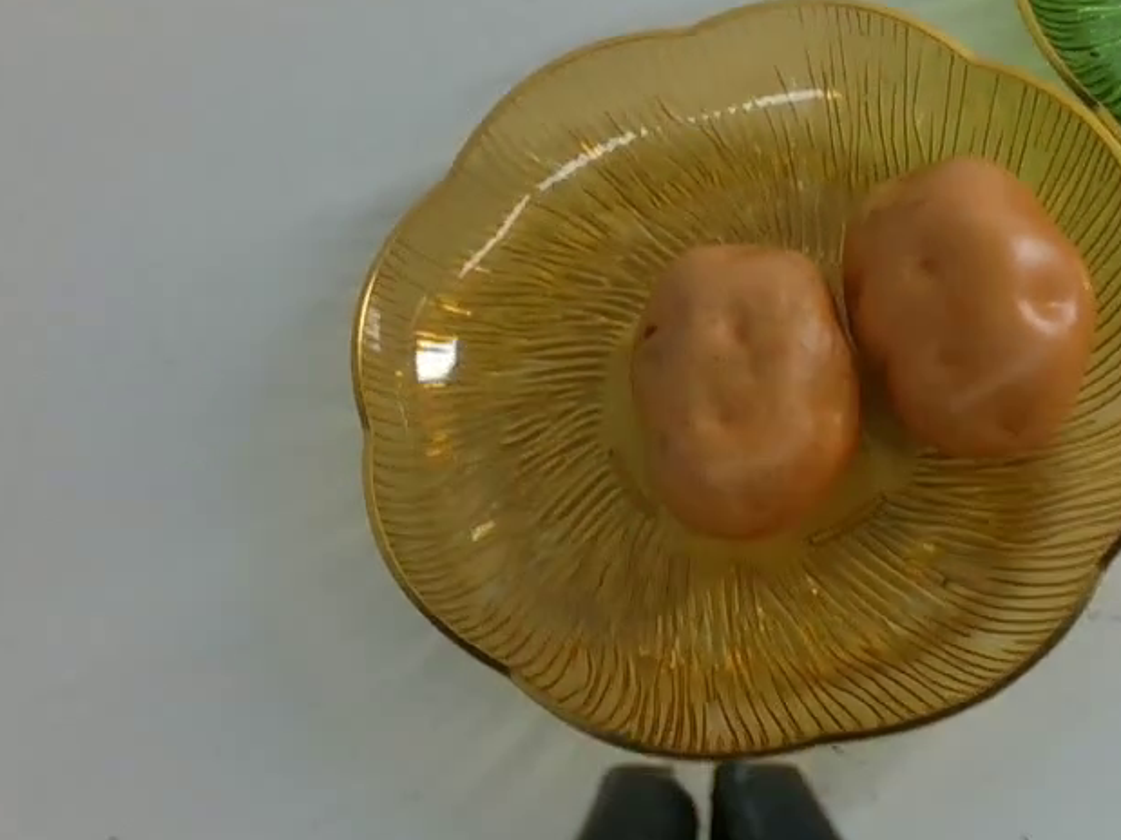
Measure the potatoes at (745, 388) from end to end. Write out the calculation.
Actual span ≈ 8.5 cm
Opposite edges: (721, 245), (769, 532)
Span in pixels = √((769 − 721)² + (532 − 245)²) = 291 px
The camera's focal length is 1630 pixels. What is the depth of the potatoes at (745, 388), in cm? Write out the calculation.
Distance from the camera = focal length × actual span / span in pixels = 1630 × 8.5 / 291 = 47.6 cm
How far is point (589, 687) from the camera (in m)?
0.470
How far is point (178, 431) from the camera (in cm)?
55.0
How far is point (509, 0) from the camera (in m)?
0.591
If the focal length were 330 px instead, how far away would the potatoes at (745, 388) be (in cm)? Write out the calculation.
Distance from the camera = focal length × actual span / span in pixels = 330 × 8.5 / 291 = 9.6 cm
